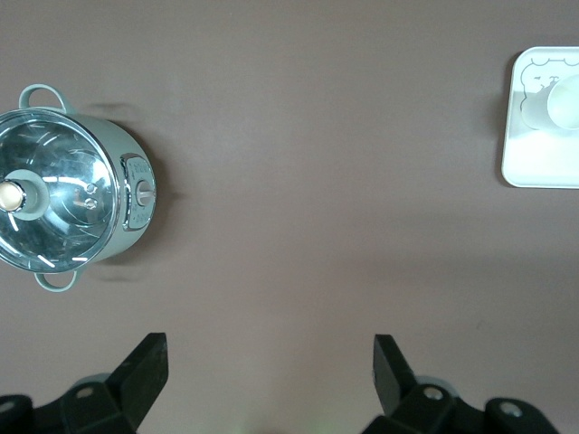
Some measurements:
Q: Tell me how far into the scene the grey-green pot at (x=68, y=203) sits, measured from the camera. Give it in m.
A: Around 0.563 metres.
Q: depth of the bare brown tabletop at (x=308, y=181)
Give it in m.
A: Around 0.613 metres.
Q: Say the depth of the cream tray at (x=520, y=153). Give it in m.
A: Around 0.577 metres.
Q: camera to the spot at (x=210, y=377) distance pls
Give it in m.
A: Around 0.681 metres.
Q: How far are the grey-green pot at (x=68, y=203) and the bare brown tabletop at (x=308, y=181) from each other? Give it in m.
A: Around 0.395 metres.
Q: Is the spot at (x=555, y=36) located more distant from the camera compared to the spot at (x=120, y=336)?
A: No.
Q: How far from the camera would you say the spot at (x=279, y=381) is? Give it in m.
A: Around 0.672 metres.
